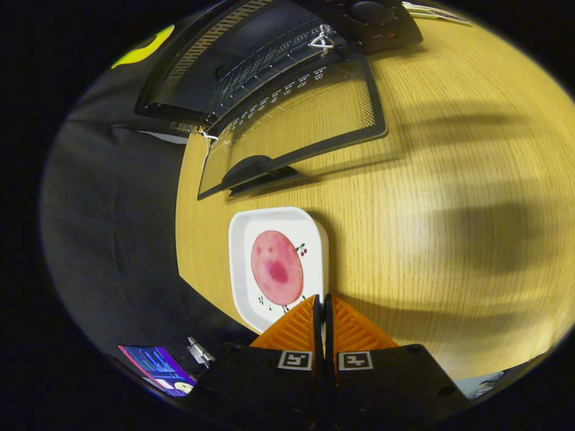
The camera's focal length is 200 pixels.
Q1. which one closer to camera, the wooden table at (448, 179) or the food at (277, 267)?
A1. the wooden table

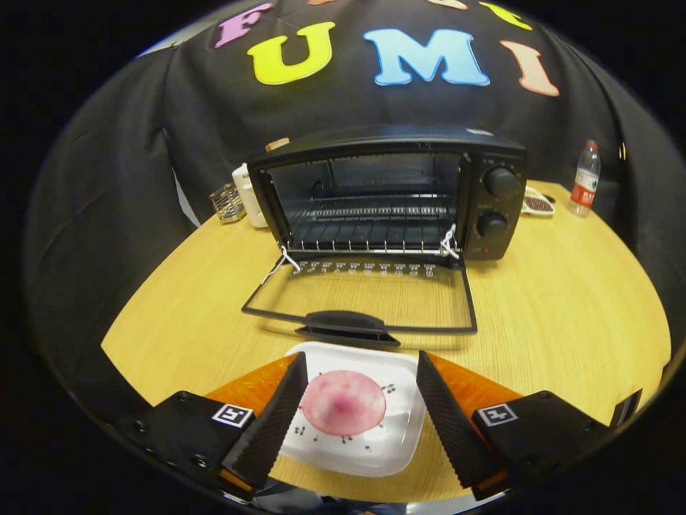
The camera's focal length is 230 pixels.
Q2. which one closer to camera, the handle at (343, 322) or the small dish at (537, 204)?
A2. the handle

